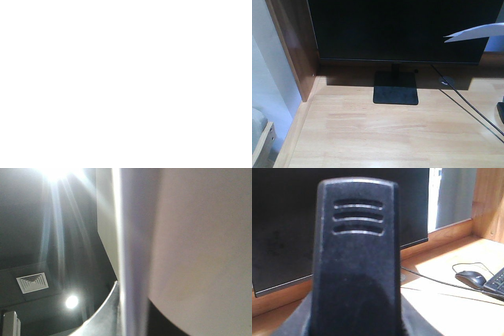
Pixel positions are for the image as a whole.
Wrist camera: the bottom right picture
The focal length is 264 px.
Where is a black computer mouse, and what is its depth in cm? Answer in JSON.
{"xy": [469, 278], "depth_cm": 81.0}
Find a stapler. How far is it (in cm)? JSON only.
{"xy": [357, 259], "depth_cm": 10.3}
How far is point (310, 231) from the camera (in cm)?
57.3
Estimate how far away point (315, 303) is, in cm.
9.9
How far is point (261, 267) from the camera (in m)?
0.534
